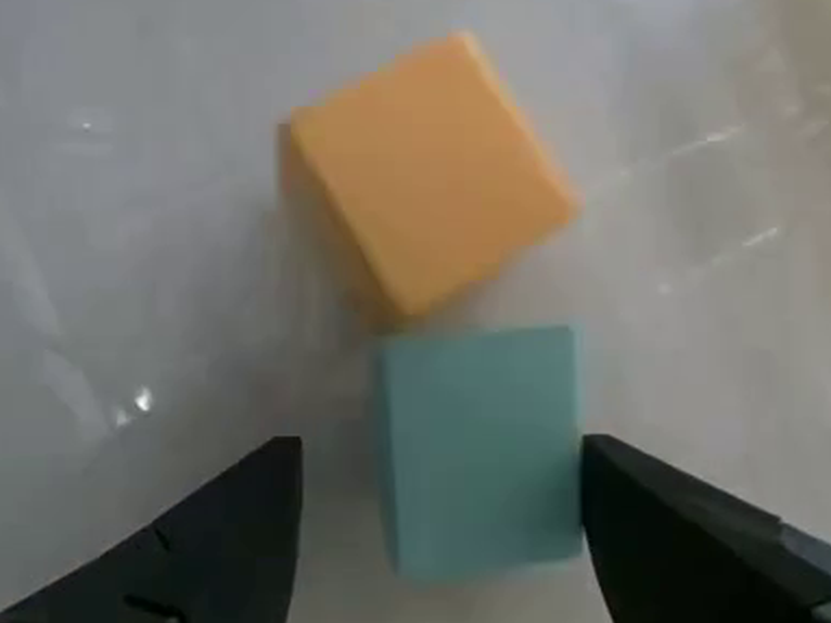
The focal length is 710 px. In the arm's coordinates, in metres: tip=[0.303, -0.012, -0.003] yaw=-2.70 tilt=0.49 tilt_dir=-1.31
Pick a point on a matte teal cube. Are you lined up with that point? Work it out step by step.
Matte teal cube: pixel (476, 446)
Going straight down, the gripper lands at: (458, 472)
Offset right in the picture ≈ 0.001 m
Offset up in the picture ≈ 0.004 m
Picture right, in the arm's axes = (cos(yaw), sin(yaw)) = (cos(-2.70), sin(-2.70)) = (-0.904, -0.427)
Picture up, in the arm's axes = (-sin(yaw), cos(yaw)) = (0.427, -0.904)
Move = offset right × picture right + offset up × picture up = 0.001 × (-0.904, -0.427) + 0.004 × (0.427, -0.904) = (0.001, -0.004) m
New position = tip + move = (0.303, -0.012) + (0.001, -0.004) = (0.304, -0.016) m
Distance to move = √(0.001² + (-0.004)²) = 0.004 m
Lined up (within 0.02 m)? 0.004 < 0.02, so yes
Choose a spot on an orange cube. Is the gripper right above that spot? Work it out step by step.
Orange cube: pixel (428, 172)
Going straight down, the gripper lands at: (458, 472)
Offset right in the picture ≈ -0.009 m
Offset up in the picture ≈ 0.035 m
Picture right, in the arm's axes = (cos(yaw), sin(yaw)) = (cos(-2.70), sin(-2.70)) = (-0.904, -0.427)
Picture up, in the arm's axes = (-sin(yaw), cos(yaw)) = (0.427, -0.904)
Move = offset right × picture right + offset up × picture up = -0.009 × (-0.904, -0.427) + 0.035 × (0.427, -0.904) = (0.023, -0.028) m
New position = tip + move = (0.303, -0.012) + (0.023, -0.028) = (0.326, -0.040) m
Distance to move = √(0.023² + (-0.028)²) = 0.036 m
Lined up (within 0.02 m)? 0.036 ≥ 0.02, so no
